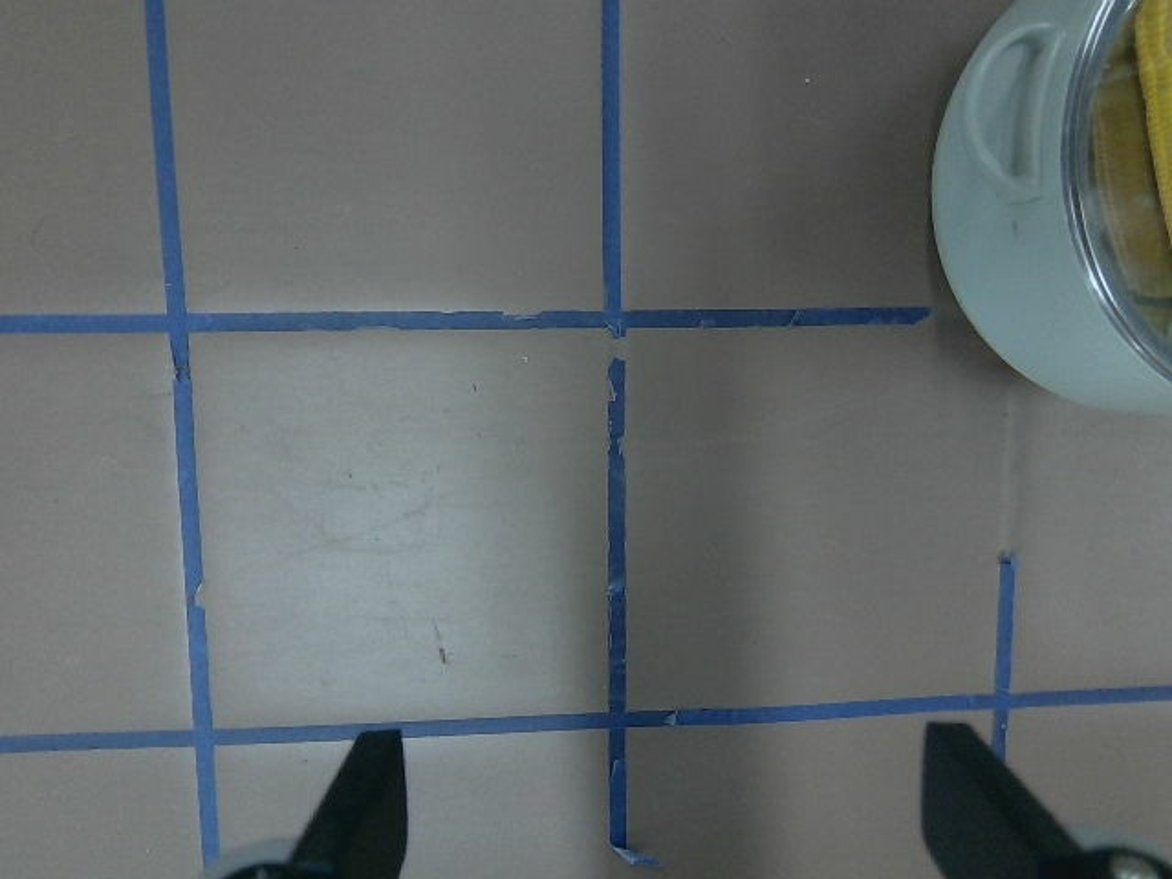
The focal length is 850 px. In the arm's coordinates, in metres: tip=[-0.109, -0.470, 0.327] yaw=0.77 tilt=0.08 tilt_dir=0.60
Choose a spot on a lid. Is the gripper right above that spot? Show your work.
Lid: pixel (1117, 156)
Going straight down, the gripper lands at: (570, 475)
Error right in the image ≈ 0.283 m
Error up in the image ≈ 0.168 m
Image right, in the arm's axes = (cos(yaw), sin(yaw)) = (cos(0.77), sin(0.77)) = (0.718, 0.696)
Image up, in the arm's axes = (-sin(yaw), cos(yaw)) = (-0.696, 0.718)
Move = error right · image right + error up · image up = 0.283 · (0.718, 0.696) + 0.168 · (-0.696, 0.718) = (0.086, 0.318) m
New position = tip + move = (-0.109, -0.470) + (0.086, 0.318) = (-0.023, -0.152) m
Length of the move = √(0.086² + 0.318²) = 0.329 m
Lined up (within 0.02 m)? 0.329 ≥ 0.02, so no
